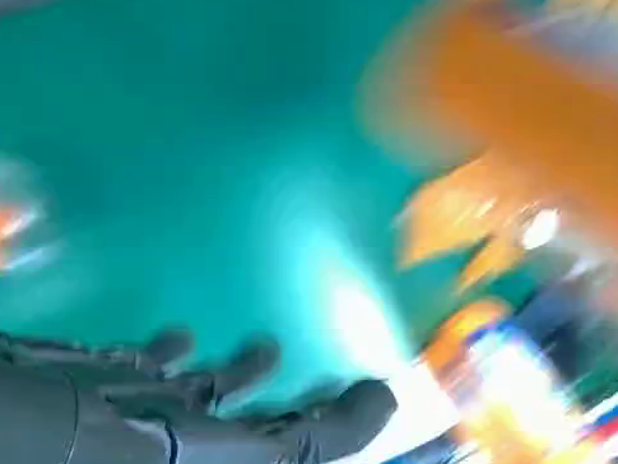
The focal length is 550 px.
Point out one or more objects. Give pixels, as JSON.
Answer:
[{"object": "green table", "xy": [157, 157]}]

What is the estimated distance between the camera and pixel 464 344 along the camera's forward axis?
0.790 m

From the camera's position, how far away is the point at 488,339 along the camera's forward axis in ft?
2.579

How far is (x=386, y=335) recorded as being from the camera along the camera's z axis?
2.513 feet

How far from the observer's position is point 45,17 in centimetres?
23.6

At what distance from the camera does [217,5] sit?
271 millimetres

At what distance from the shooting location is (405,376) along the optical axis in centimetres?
92.8
